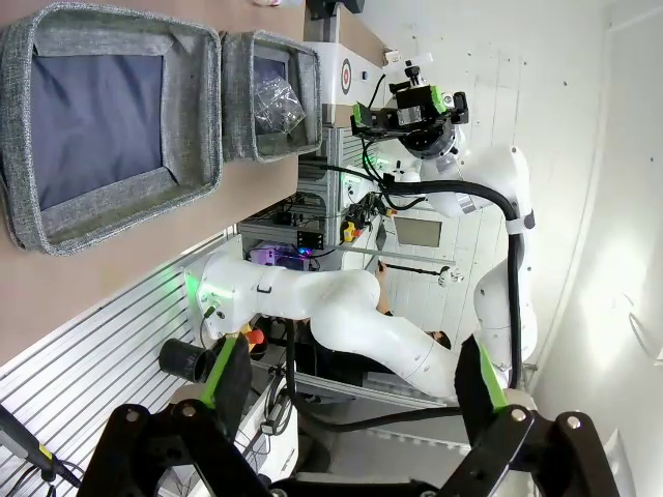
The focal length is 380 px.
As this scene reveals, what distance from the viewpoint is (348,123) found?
1.872m

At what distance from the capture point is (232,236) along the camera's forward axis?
0.945 metres

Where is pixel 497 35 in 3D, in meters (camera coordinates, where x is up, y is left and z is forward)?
(1.860, -1.376, 2.627)

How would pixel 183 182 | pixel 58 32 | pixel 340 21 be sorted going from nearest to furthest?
pixel 58 32 < pixel 183 182 < pixel 340 21

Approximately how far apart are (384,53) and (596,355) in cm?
268.5

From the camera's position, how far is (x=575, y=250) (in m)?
2.959

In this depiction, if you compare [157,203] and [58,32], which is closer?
[58,32]

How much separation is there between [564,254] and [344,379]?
226.3cm

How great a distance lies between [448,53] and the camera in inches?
111.68

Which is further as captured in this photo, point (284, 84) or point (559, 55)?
point (559, 55)

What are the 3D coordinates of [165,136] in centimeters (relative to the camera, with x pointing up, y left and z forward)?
(16.0, 23.2, 45.8)

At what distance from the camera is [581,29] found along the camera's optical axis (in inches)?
91.56

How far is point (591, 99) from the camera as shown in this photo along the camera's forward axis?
2.516 metres

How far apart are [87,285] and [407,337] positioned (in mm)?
578

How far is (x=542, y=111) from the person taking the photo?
271.8 centimetres

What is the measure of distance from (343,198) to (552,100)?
7.314 feet

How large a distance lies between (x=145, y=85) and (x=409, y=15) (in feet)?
10.513

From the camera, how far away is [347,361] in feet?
8.368

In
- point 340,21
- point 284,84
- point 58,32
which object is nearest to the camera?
point 58,32

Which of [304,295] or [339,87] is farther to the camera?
[339,87]

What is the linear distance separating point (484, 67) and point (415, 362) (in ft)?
9.664

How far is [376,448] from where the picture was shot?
277.9 cm

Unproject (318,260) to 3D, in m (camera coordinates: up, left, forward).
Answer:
(-0.042, 0.114, 2.437)
